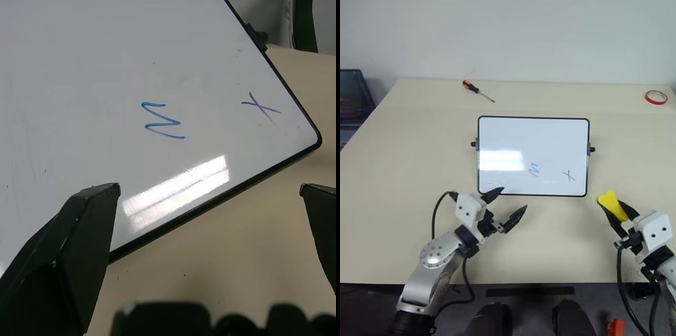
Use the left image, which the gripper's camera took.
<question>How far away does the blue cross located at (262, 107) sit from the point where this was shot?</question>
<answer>approximately 0.230 m</answer>
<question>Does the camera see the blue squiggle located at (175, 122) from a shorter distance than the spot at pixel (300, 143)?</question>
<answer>yes</answer>
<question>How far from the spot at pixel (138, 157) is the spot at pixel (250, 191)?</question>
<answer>approximately 0.090 m</answer>
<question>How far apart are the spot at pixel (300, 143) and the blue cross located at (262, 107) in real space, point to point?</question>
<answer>approximately 0.046 m</answer>
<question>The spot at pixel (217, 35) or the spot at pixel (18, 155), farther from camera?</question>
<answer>the spot at pixel (217, 35)</answer>
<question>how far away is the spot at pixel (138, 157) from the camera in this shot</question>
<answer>approximately 0.179 m</answer>
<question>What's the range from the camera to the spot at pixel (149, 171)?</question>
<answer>approximately 0.178 m</answer>
